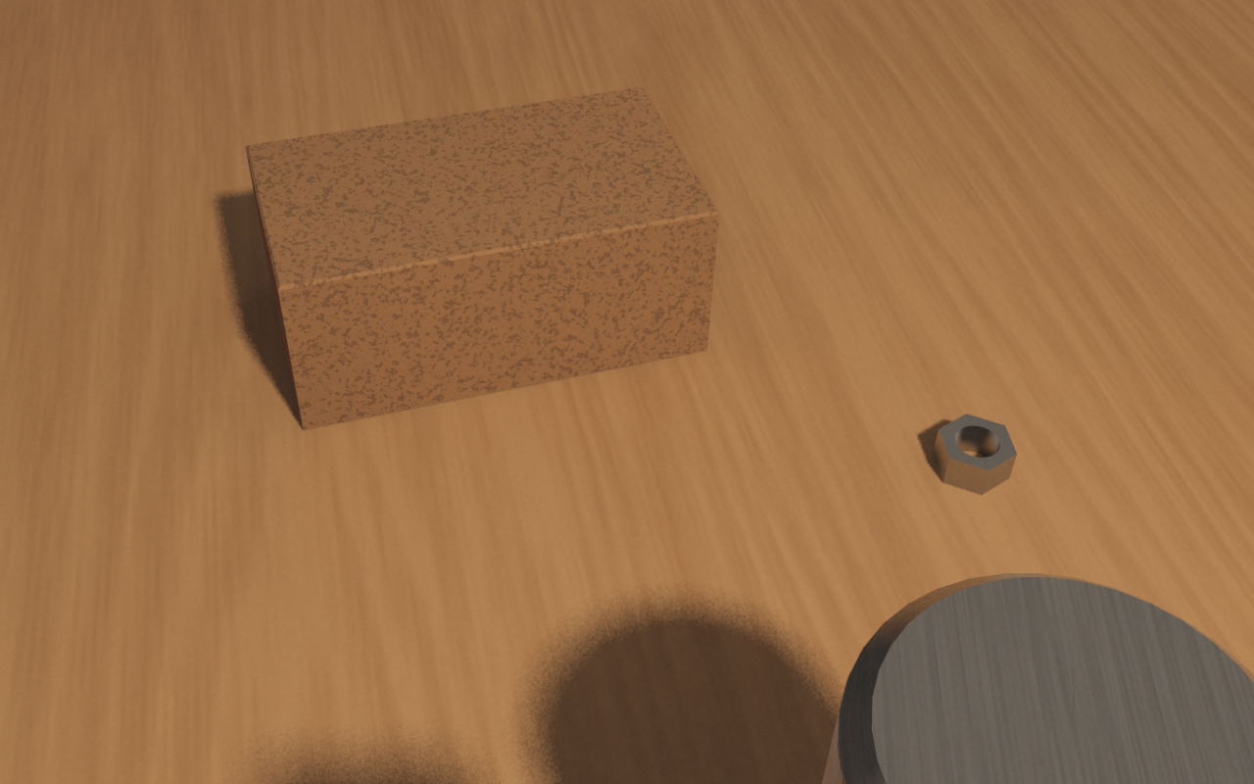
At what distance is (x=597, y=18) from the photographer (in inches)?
22.82

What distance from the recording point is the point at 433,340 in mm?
396

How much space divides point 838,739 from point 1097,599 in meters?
0.047

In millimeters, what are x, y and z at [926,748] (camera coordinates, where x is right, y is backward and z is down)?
(41, -193, 49)

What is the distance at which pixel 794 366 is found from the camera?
430mm

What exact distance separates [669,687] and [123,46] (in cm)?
35.8

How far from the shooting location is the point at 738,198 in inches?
19.36

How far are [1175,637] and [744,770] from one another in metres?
0.142

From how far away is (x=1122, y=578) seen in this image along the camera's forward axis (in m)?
0.374

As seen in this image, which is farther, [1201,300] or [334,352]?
[1201,300]

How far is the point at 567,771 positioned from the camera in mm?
327

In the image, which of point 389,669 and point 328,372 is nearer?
point 389,669

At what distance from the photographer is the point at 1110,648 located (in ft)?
0.678

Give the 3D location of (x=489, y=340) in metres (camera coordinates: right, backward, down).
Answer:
(-0.039, -0.403, -0.015)

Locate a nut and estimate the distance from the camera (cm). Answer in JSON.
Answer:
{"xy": [979, 442], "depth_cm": 40.3}

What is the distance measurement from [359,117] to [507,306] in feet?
0.529

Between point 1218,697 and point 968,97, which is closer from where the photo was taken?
point 1218,697

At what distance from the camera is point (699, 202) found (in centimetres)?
40.0
